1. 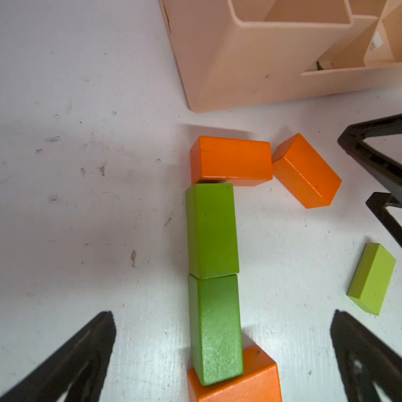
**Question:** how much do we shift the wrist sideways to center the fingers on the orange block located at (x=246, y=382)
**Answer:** 0.017 metres right

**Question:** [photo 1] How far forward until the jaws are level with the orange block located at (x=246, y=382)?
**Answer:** Roughly 0.019 metres

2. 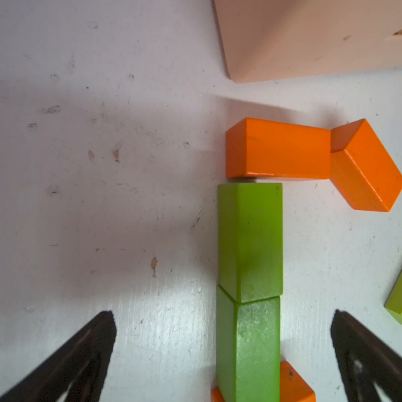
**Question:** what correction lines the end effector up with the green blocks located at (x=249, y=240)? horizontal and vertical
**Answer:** 0.016 metres right; 0.015 metres up

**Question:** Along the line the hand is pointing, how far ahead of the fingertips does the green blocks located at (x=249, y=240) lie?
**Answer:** Roughly 0.036 metres

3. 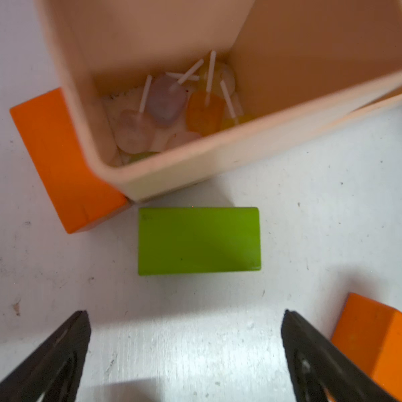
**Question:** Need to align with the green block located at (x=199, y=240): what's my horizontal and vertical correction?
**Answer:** 0.008 metres right; 0.022 metres up

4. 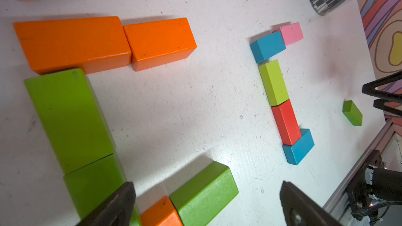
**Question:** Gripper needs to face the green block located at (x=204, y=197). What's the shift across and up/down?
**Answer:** 0.001 metres left; 0.042 metres down

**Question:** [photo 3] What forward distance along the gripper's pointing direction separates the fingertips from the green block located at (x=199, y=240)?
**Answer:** Roughly 0.025 metres

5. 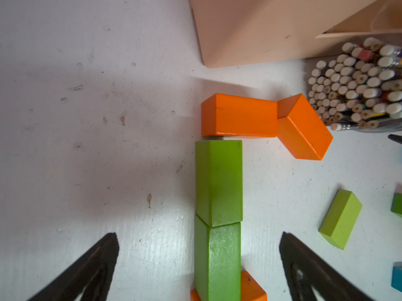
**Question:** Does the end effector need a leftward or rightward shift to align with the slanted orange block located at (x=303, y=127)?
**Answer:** Right

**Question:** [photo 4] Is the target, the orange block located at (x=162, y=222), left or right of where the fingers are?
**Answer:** Left

